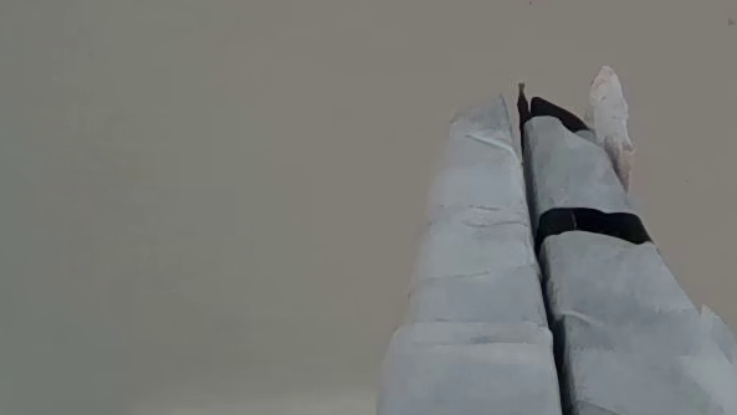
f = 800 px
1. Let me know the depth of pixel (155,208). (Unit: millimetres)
234mm.
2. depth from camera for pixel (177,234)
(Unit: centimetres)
23.1cm.
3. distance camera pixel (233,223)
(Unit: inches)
9.0in.
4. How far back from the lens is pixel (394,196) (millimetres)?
225mm.
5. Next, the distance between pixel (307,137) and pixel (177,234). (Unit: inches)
1.8in.
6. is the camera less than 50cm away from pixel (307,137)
Yes.
